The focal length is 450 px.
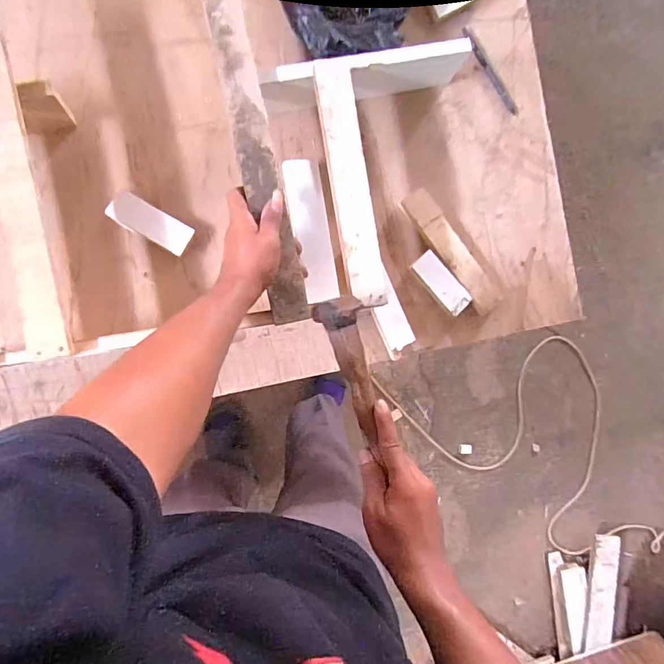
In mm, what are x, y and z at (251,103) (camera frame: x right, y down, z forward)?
(-94, -265, 519)

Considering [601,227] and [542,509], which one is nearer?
[542,509]

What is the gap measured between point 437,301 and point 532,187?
240 mm

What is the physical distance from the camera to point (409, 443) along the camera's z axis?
4.693 ft

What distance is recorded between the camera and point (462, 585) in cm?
140.5

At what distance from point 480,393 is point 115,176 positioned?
122.8 cm

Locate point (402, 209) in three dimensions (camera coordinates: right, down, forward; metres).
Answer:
(0.101, -0.176, 0.647)

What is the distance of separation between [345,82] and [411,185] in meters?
0.188

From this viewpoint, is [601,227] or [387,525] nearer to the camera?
[387,525]

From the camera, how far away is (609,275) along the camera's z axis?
165.6 cm

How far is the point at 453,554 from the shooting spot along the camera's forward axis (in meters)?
1.426

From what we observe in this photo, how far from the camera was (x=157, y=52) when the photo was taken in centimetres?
60.0

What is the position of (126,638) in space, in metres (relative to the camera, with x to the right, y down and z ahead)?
(-0.105, 0.157, 0.232)

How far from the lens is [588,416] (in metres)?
1.464

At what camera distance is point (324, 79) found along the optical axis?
53.3 centimetres

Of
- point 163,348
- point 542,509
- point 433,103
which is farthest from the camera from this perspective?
point 542,509

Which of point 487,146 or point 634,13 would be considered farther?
point 634,13

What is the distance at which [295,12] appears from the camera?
0.577 meters

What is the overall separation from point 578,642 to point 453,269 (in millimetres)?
1408

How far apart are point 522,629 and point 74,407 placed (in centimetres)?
160.9

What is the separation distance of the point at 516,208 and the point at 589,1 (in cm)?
147.0

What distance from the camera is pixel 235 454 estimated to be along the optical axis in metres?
1.195

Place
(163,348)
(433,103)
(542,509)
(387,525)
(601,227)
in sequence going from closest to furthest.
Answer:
1. (163,348)
2. (387,525)
3. (433,103)
4. (542,509)
5. (601,227)
